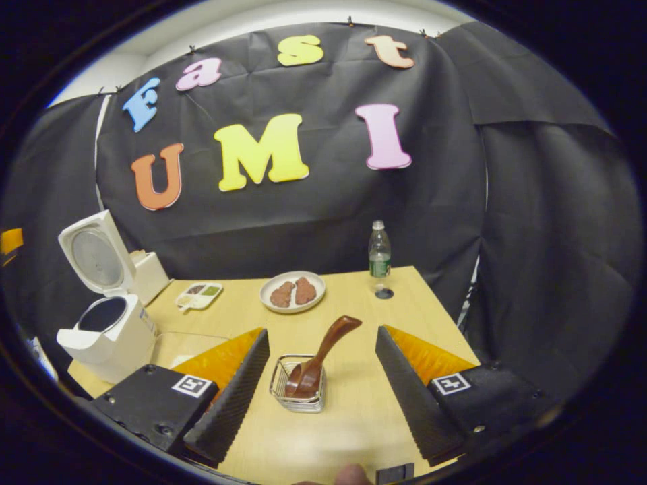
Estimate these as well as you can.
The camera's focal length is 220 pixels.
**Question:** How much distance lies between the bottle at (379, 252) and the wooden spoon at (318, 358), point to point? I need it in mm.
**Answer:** 362 millimeters or so.

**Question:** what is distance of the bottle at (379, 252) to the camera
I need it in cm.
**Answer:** 56 centimeters or so.

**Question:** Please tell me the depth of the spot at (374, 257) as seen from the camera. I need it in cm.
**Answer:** Approximately 57 centimeters.

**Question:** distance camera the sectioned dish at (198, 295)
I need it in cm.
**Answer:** The sectioned dish at (198, 295) sits about 65 centimeters away.

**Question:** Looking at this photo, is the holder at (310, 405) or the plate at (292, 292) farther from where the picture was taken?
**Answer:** The plate, by depth.

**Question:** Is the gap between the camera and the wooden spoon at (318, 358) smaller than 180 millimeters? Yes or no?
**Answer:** No.

